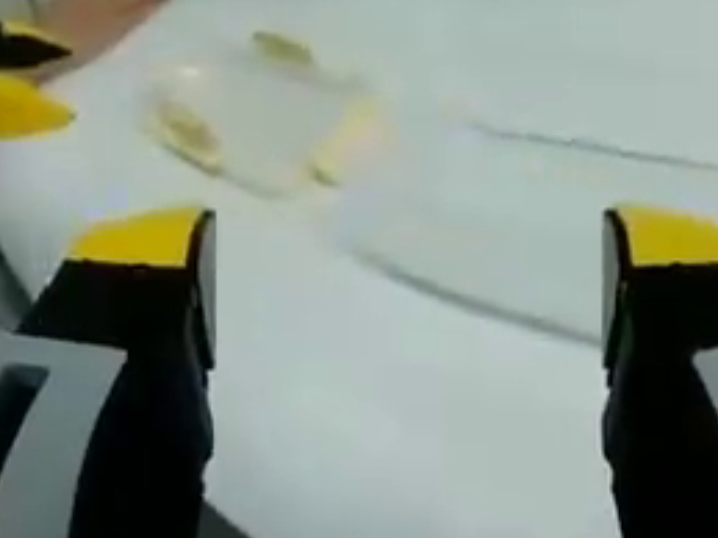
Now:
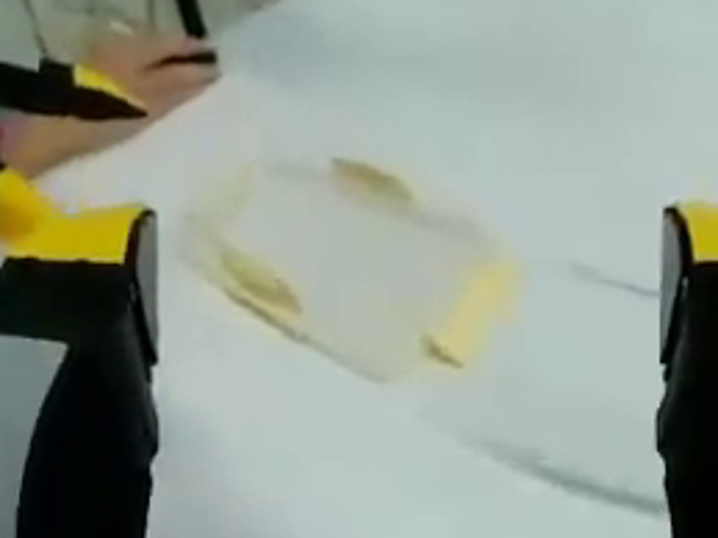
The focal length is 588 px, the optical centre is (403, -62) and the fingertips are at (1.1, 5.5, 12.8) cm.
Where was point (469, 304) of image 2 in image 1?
[344, 135]
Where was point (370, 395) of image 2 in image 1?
[264, 212]
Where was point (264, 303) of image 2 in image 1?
[190, 150]
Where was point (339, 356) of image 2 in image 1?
[246, 184]
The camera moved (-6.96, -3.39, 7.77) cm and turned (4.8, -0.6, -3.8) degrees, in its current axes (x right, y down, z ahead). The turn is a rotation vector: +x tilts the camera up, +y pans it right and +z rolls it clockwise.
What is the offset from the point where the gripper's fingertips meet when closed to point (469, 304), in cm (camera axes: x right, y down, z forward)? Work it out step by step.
Same point in image 1: (344, 135)
Lens distortion: too large to triangulate
Estimated depth: about 25.0 cm
Right of the camera: about 3.3 cm
Down from the camera: about 18.1 cm
From the fingertips = (right, down, depth) - fingertips = (3.3, 18.1, 25.0) - (1.1, 5.5, 12.8) = (2.2, 12.6, 12.2) cm
Would the fingertips close on that exact spot? no
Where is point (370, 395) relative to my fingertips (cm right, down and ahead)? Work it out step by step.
Same point in image 1: (264, 212)
Lens distortion: too large to triangulate
Estimated depth: about 20.3 cm
Right of the camera: about -1.5 cm
Down from the camera: about 20.3 cm
From the fingertips = (right, down, depth) - fingertips = (-1.5, 20.3, 20.3) - (1.1, 5.5, 12.8) = (-2.6, 14.8, 7.5) cm
Would the fingertips close on that exact spot? no
